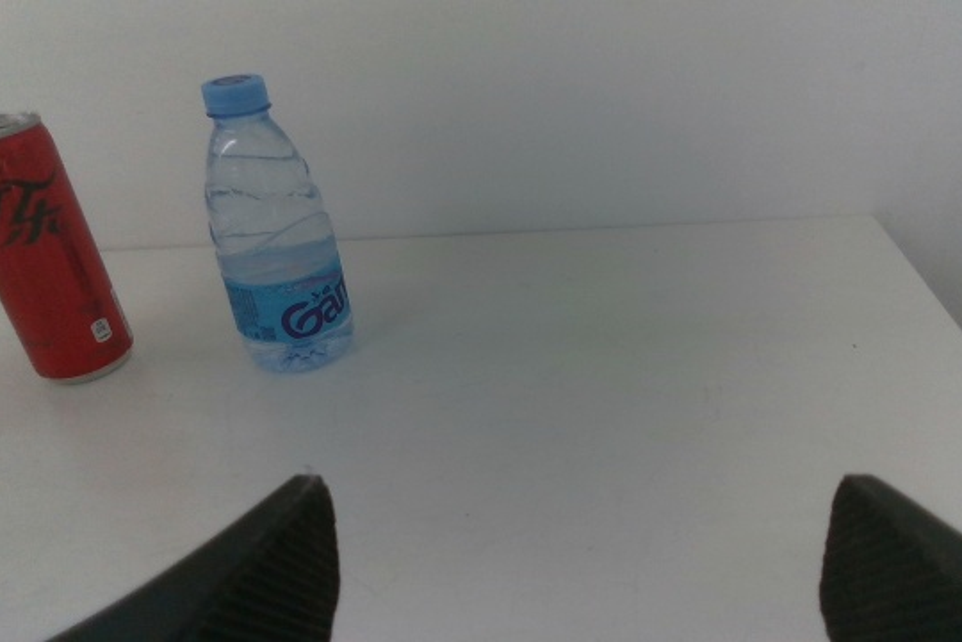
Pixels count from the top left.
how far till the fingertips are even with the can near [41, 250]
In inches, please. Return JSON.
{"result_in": 12.9}
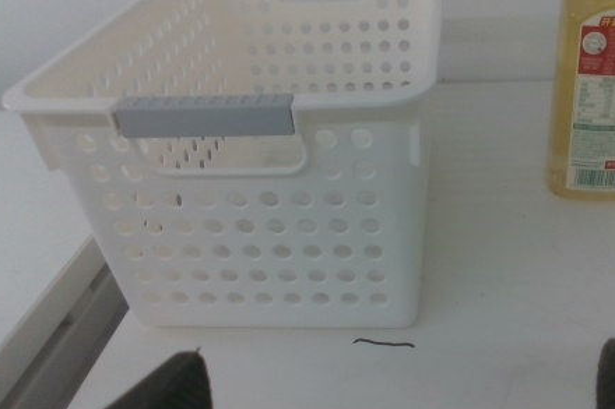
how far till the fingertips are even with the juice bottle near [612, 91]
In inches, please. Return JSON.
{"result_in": 10.8}
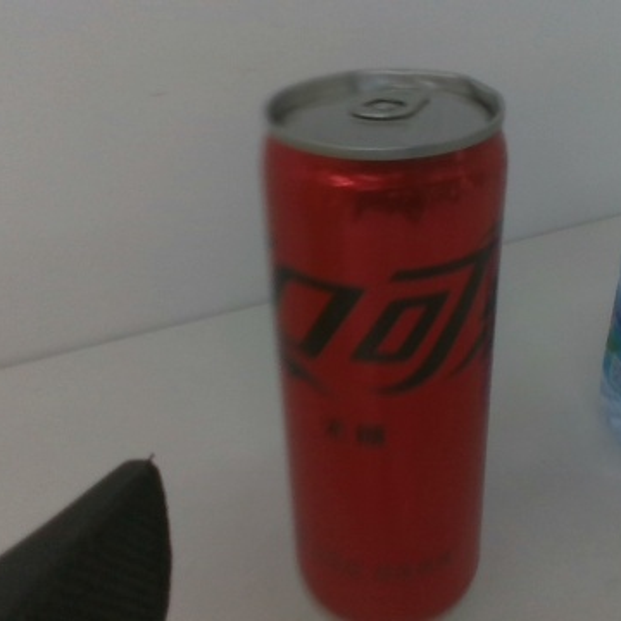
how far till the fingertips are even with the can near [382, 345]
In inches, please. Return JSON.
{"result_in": 2.0}
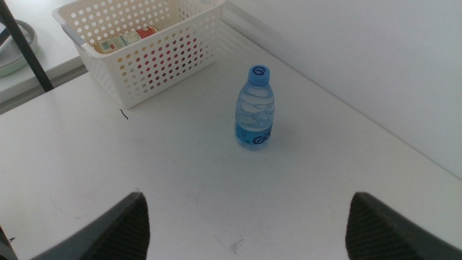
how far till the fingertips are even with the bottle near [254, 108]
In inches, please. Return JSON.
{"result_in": 15.1}
